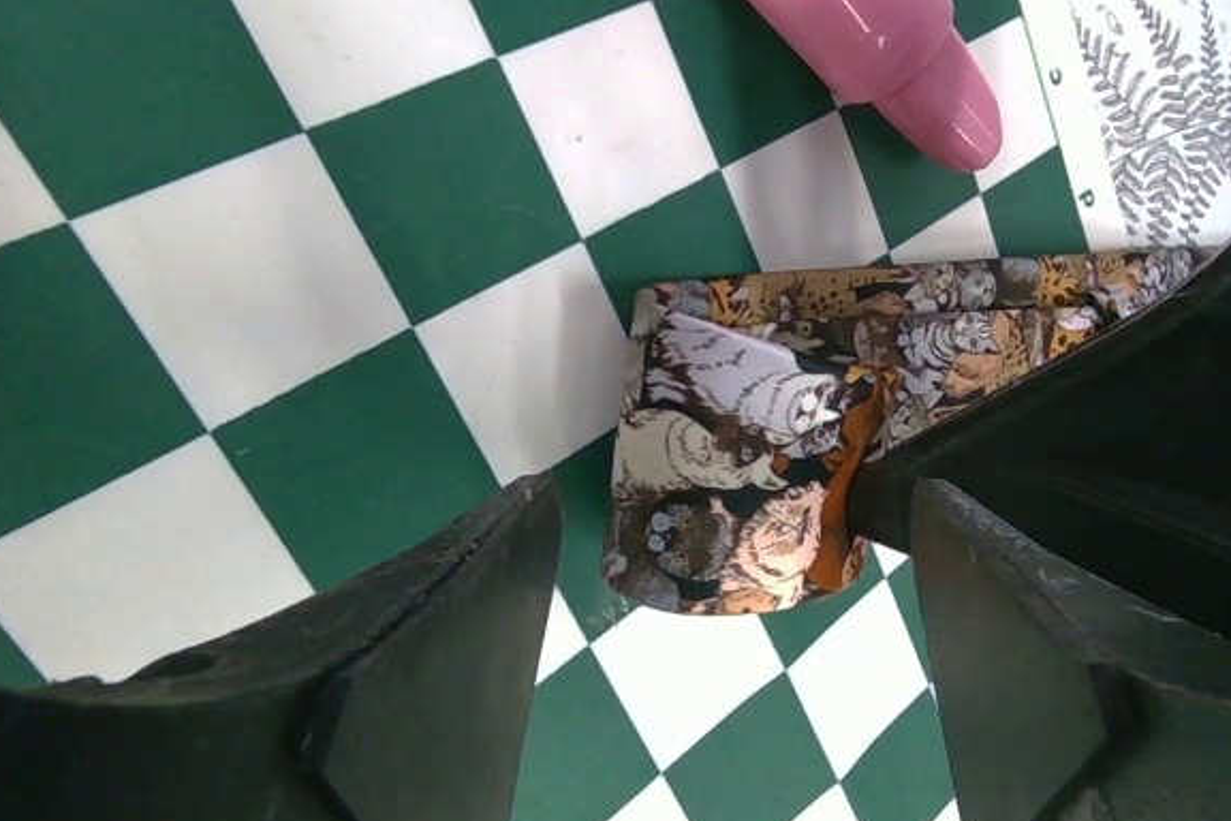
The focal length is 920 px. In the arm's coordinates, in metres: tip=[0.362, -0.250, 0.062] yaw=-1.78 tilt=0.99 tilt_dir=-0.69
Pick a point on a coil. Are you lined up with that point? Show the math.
Coil: pixel (742, 439)
Going straight down, the gripper lands at: (680, 487)
Gap right in the image: about 0.010 m
Gap up in the image: about 0.008 m
Image right, in the arm's axes = (cos(yaw), sin(yaw)) = (cos(-1.78), sin(-1.78)) = (-0.208, -0.978)
Image up, in the arm's axes = (-sin(yaw), cos(yaw)) = (0.978, -0.208)
Move = gap right * image right + gap up * image up = 0.010 * (-0.208, -0.978) + 0.008 * (0.978, -0.208) = (0.006, -0.011) m
New position = tip + move = (0.362, -0.250) + (0.006, -0.011) = (0.368, -0.261) m
Length of the move = sqrt(0.006^2 + (-0.011)^2) = 0.013 m
Lined up (within 0.02 m)? 0.013 < 0.02, so yes
